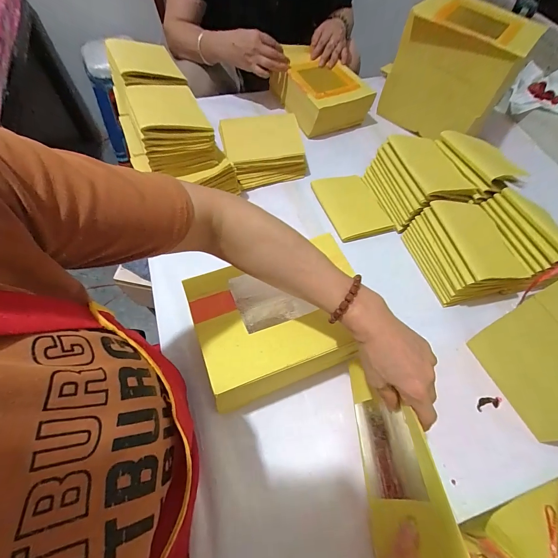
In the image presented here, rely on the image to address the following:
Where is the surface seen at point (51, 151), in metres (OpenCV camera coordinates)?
(-0.143, -0.080, 0.189)

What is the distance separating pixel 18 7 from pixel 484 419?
221.4cm

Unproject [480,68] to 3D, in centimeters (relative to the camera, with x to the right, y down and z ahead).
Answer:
(39.8, -41.6, 59.5)

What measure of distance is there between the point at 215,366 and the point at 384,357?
18.7 centimetres

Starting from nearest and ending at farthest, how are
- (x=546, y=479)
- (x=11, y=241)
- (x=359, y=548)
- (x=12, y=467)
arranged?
(x=12, y=467)
(x=11, y=241)
(x=359, y=548)
(x=546, y=479)

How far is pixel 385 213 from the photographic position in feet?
2.048

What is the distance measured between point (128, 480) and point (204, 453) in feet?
0.873

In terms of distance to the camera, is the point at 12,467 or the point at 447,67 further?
the point at 447,67

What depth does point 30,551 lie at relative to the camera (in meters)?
0.139

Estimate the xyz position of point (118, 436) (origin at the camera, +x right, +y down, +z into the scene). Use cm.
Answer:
(-9.4, 9.3, 17.7)

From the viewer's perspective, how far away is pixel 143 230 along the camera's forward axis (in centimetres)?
22.0

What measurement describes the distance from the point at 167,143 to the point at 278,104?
1.600 ft

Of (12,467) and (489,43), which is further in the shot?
(489,43)

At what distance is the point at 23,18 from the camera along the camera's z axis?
1.353m

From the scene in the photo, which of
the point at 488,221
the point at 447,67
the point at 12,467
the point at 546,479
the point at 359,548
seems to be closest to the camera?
the point at 12,467

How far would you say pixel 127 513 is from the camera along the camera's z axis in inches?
6.66

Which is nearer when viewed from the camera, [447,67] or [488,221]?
[488,221]

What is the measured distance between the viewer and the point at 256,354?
0.363m

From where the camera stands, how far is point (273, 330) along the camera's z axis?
38.4 cm

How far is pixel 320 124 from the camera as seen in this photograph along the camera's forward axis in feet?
2.465

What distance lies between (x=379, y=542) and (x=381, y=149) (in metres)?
0.636

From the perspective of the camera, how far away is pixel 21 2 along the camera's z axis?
4.463 feet

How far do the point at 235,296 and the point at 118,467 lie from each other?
249 millimetres
